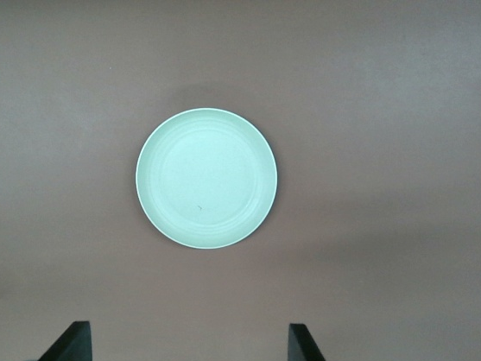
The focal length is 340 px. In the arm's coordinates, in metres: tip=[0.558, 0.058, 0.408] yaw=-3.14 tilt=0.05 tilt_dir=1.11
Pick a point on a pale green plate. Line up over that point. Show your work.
Pale green plate: pixel (206, 167)
Spot straight below the gripper: (212, 205)
Offset right in the picture ≈ -0.008 m
Offset up in the picture ≈ 0.063 m
Picture right, in the arm's axes = (cos(yaw), sin(yaw)) = (cos(-3.14), sin(-3.14)) = (-1.000, -0.002)
Picture up, in the arm's axes = (-sin(yaw), cos(yaw)) = (0.002, -1.000)
Move = offset right × picture right + offset up × picture up = -0.008 × (-1.000, -0.002) + 0.063 × (0.002, -1.000) = (0.008, -0.063) m
New position = tip + move = (0.558, 0.058) + (0.008, -0.063) = (0.566, -0.005) m
Distance to move = √(0.008² + (-0.063)²) = 0.064 m
Lined up before the move (within 0.02 m)? 0.064 ≥ 0.02, so no
